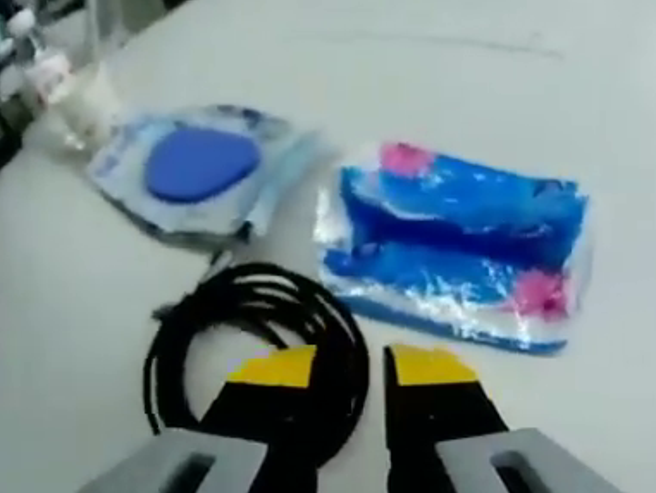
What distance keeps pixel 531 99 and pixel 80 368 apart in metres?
0.371

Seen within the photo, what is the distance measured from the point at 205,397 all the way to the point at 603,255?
0.216m

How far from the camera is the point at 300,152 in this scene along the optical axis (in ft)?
0.709

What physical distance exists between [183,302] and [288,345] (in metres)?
0.058

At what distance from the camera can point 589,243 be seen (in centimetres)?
16.3

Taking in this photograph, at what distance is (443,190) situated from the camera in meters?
0.185

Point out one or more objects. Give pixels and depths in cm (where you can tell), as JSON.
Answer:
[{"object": "blue packet", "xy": [458, 238], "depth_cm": 16.7}, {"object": "coiled black cable", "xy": [257, 328]}]

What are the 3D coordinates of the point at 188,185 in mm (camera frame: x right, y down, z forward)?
(-96, -40, 237)

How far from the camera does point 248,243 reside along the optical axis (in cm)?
21.3

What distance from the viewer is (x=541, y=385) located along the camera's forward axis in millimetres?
134

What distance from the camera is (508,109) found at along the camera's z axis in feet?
0.766

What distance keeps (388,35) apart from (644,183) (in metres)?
0.291

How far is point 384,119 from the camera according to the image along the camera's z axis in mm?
254

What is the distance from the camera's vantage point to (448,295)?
16.6 cm

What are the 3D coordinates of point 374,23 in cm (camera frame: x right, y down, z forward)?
(5.3, -25.5, 36.2)

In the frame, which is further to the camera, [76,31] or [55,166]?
[76,31]

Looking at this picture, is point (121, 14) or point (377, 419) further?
point (121, 14)

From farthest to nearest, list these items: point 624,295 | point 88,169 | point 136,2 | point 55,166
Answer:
point 136,2 > point 55,166 > point 88,169 > point 624,295
